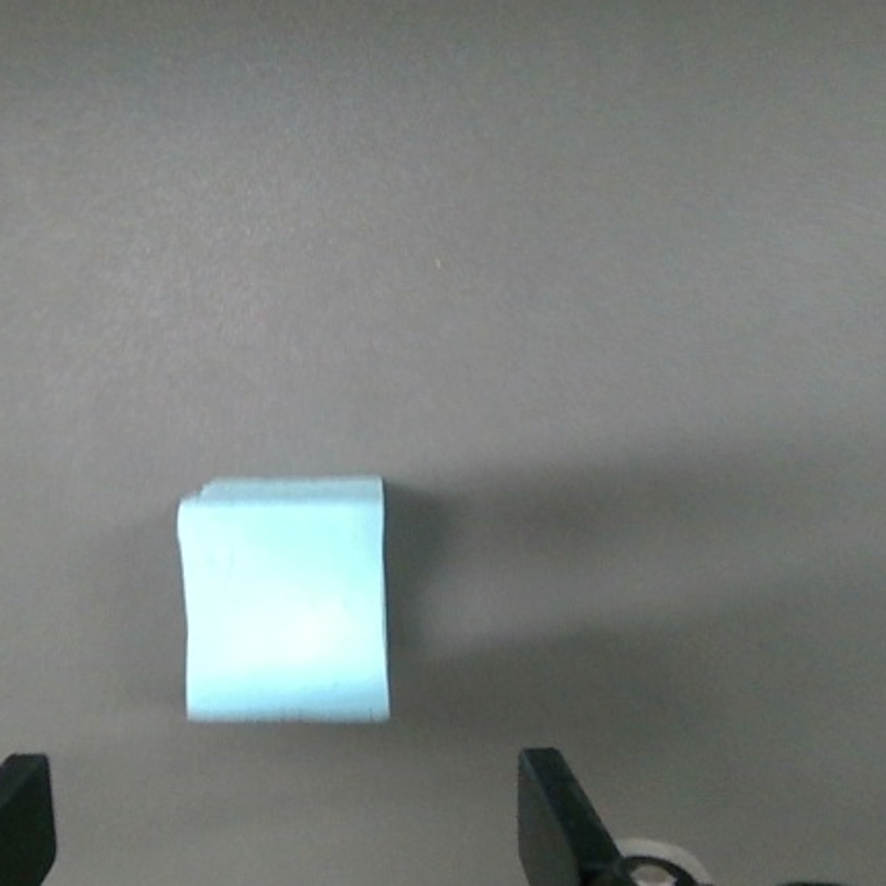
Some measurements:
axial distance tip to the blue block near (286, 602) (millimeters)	66
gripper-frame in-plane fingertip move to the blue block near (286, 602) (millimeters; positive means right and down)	-5, -28
